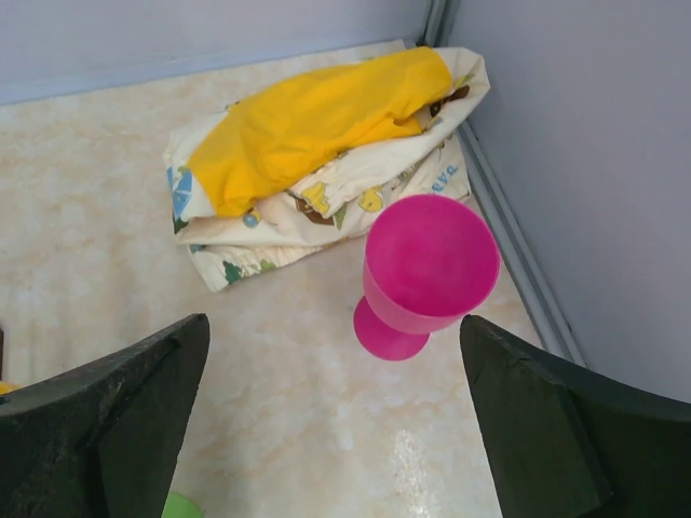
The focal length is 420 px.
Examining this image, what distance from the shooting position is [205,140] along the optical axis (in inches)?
16.71

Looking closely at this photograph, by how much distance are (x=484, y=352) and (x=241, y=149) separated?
325 millimetres

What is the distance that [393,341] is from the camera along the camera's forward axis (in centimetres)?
39.7

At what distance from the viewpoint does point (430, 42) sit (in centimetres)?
57.9

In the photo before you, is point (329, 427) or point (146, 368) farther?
point (329, 427)

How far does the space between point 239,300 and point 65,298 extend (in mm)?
168

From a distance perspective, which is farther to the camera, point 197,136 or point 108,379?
point 197,136

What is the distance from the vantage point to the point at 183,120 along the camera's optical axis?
1.626ft

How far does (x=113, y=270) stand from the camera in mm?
419

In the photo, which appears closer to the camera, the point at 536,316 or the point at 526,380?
the point at 526,380

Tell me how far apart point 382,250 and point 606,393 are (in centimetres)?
24.0

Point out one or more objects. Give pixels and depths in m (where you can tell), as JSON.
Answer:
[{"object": "pink wine glass", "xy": [429, 264]}, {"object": "folded yellow cloth", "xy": [324, 130], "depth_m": 0.425}]

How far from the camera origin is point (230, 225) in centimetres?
39.4

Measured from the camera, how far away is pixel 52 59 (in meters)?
0.490

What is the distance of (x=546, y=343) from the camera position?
1.362 feet

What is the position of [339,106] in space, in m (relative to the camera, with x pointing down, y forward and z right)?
(-0.162, 0.439, -0.006)

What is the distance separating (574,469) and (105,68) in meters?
0.618

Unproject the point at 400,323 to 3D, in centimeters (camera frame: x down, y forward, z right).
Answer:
(4.0, 27.6, 3.6)
